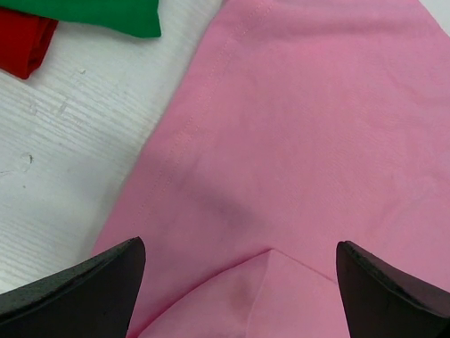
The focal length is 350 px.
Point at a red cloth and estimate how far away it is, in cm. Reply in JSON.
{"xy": [8, 38], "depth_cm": 15.6}
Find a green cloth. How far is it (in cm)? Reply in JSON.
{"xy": [126, 10], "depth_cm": 17.6}
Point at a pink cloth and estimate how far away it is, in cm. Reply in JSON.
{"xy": [327, 120], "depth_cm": 24.9}
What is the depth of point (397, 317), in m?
0.087
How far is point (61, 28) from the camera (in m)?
0.182
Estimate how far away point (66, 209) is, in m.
0.194
